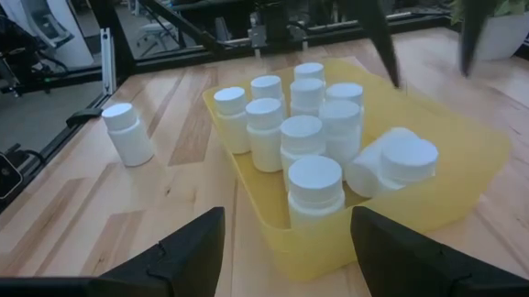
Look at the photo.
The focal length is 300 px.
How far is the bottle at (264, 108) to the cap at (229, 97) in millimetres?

Around 55 millimetres, point to point.

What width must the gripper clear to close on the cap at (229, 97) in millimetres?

32 millimetres

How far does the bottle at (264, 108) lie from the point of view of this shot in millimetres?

Depth: 289 millimetres.

